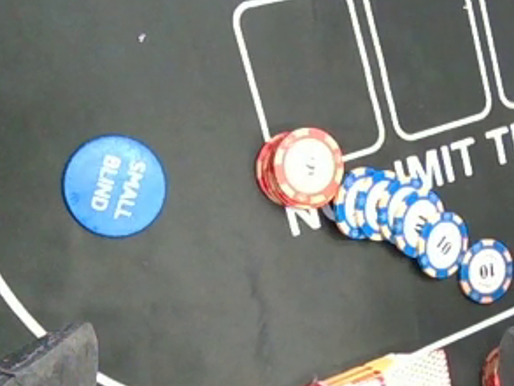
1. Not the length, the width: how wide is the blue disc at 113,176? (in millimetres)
About 48 mm across.
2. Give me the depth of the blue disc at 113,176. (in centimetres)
I'd estimate 33 cm.
